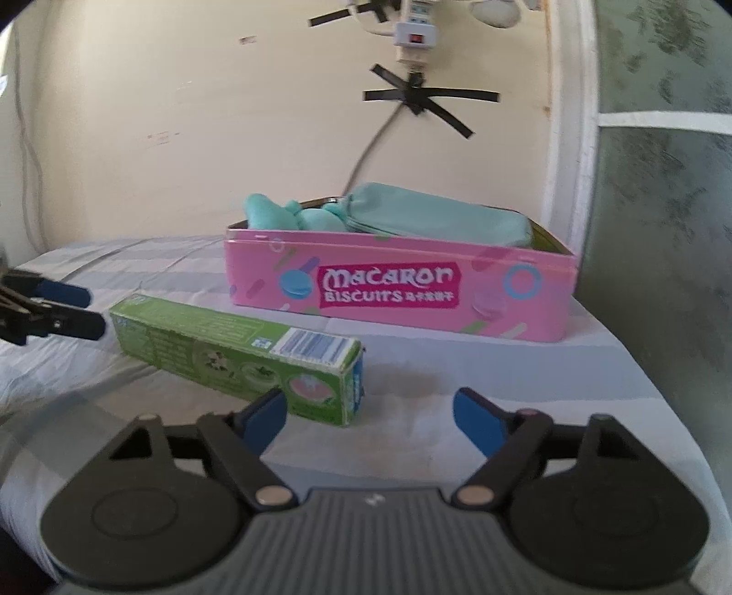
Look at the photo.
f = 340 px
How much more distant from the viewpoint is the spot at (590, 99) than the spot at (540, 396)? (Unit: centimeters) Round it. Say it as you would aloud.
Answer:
Nineteen centimetres.
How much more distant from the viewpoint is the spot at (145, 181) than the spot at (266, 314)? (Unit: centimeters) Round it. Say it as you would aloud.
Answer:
Twenty-seven centimetres.
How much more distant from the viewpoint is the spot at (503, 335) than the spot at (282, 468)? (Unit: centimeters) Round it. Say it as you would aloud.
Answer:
Ten centimetres.
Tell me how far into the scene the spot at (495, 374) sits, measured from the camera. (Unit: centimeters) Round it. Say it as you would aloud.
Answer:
Twenty centimetres.
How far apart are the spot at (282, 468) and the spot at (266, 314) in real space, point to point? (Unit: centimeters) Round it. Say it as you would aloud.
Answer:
Sixteen centimetres.
